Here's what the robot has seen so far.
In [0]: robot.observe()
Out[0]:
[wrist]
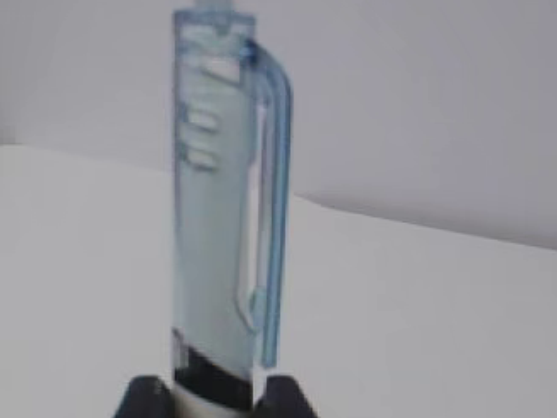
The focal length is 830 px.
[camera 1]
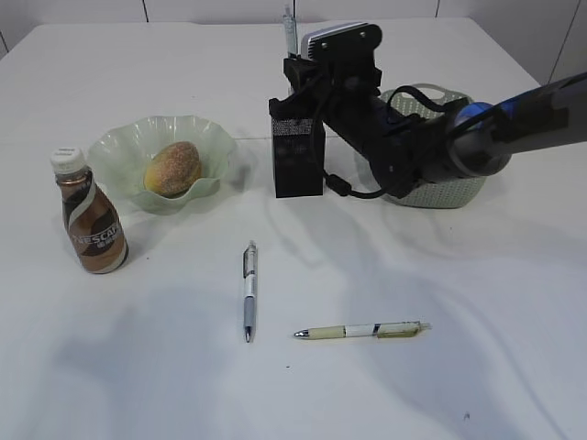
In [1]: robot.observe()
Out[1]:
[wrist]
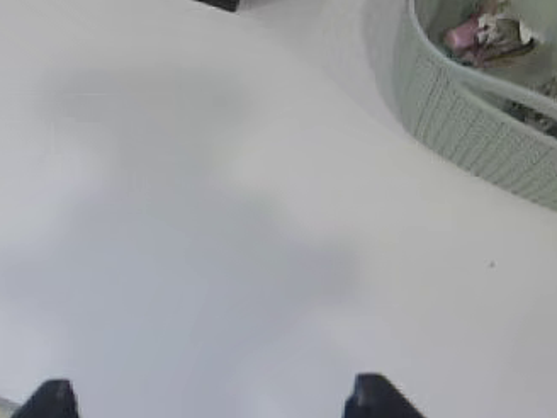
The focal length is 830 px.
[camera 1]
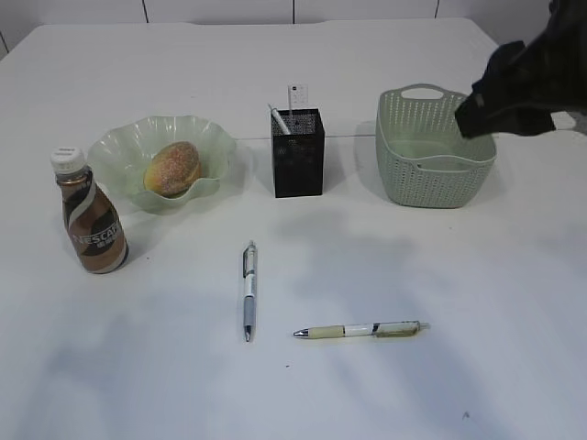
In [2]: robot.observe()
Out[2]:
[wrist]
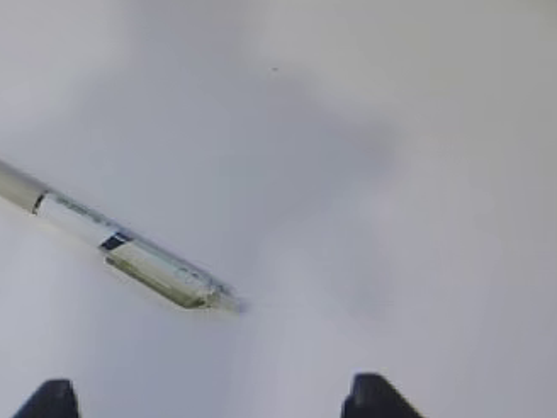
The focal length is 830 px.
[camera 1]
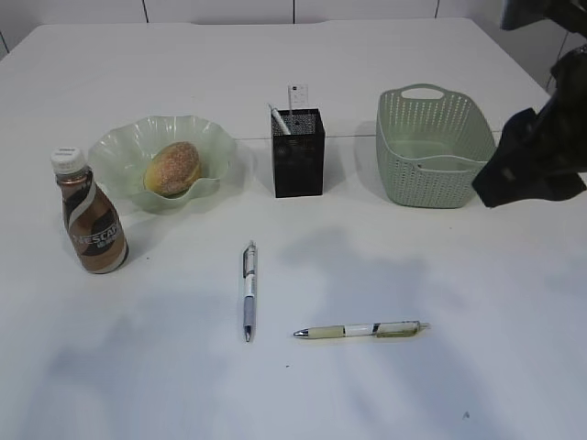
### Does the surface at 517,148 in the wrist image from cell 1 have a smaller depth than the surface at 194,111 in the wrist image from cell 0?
no

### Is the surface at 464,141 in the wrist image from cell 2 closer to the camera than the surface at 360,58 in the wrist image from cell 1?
yes

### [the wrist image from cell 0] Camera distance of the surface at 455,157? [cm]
85.4 cm

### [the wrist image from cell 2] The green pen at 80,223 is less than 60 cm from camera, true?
yes

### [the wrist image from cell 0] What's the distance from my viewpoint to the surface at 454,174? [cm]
86.0 cm

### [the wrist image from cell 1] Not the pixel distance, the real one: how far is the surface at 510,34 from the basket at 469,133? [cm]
7.5 cm

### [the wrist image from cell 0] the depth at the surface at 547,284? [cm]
70.9 cm

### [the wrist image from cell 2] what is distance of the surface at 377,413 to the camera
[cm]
10.3 cm

